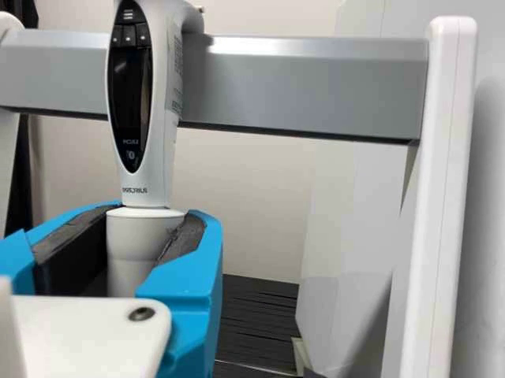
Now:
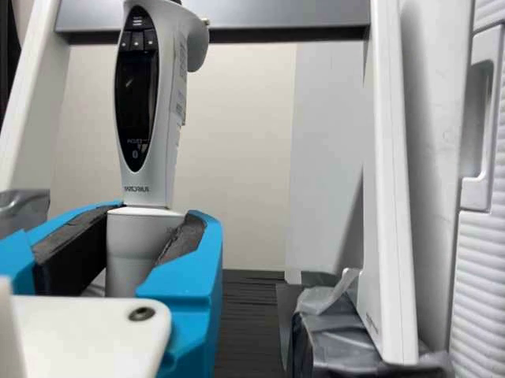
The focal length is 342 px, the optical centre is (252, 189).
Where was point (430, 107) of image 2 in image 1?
[498, 271]
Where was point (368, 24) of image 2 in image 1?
[416, 137]
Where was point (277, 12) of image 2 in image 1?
[279, 106]
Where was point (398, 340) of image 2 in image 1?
out of view
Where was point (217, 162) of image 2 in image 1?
[240, 150]
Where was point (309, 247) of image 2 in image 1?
[322, 310]
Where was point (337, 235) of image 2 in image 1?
[352, 329]
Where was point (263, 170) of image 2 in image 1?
[289, 162]
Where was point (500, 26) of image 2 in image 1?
out of view
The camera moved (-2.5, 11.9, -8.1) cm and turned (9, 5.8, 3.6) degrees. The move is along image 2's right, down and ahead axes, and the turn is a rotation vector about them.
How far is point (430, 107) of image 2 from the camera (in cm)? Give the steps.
Match in image 1: (498, 271)
Lens distortion: small
Corrected for the turn = (498, 271) rotated by (-9, -5.8, -3.6) degrees = (465, 308)
Parallax in y = 308 − 107 = 201 px
Pixels from centre = 308 − 189 = 119 px
Depth = (focal length × move down − pixels from centre × move ahead) ÷ parallax = (342 × 11.9 − 119 × (-8.1)) ÷ 201 = (4069.8 − (-963.9)) ÷ 201 = 5033.7 ÷ 201 = 25.0 cm
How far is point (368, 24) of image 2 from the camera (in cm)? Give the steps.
Match in image 1: (416, 137)
Lens distortion: small
Corrected for the turn = (416, 137) rotated by (-9, -5.8, -3.6) degrees = (372, 184)
Parallax in y = 184 − 24 = 160 px
Pixels from centre = 184 − 189 = -5 px
Depth = (focal length × move down − pixels from centre × move ahead) ÷ parallax = (342 × 11.9 − (-5) × (-8.1)) ÷ 160 = (4069.8 − 40.5) ÷ 160 = 4029.3 ÷ 160 = 25.2 cm
